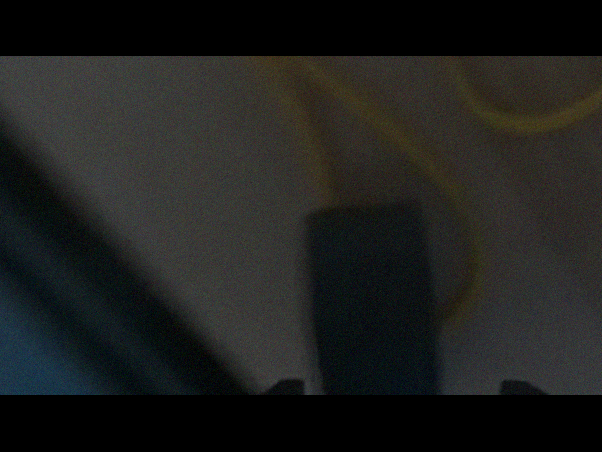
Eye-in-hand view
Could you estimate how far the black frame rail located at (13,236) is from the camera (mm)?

Approx. 121 mm.

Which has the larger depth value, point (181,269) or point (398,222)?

Point (181,269).

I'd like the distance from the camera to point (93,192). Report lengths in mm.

Approx. 119 mm.

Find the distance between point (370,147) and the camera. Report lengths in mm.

Approx. 105 mm.

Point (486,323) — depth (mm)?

Approx. 116 mm.

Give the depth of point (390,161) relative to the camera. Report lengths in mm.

Approx. 105 mm.

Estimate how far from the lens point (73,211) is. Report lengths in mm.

Approx. 122 mm.

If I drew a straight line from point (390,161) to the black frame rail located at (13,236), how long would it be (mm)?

Approx. 71 mm.

